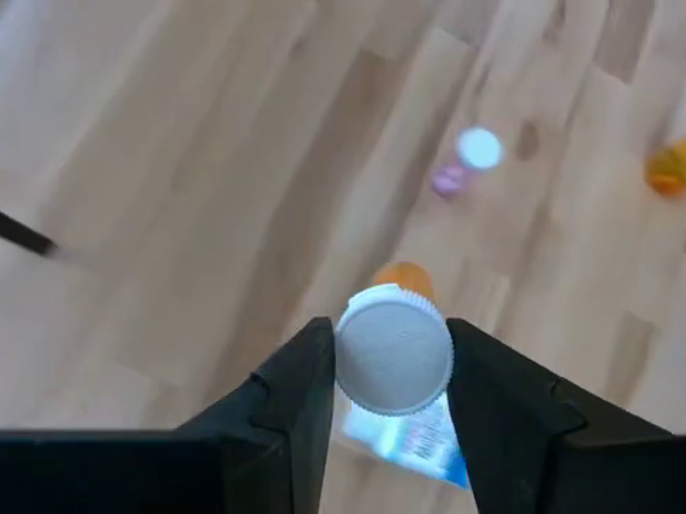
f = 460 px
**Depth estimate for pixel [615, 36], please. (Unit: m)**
The depth is 0.400m.

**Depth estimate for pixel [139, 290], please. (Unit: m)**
The depth is 0.294m.

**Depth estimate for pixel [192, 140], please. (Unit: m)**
The depth is 0.319m.

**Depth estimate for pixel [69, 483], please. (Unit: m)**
The depth is 0.035m.

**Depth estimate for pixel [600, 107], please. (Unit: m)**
The depth is 0.382m.

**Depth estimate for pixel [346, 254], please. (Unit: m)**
The depth is 0.321m.

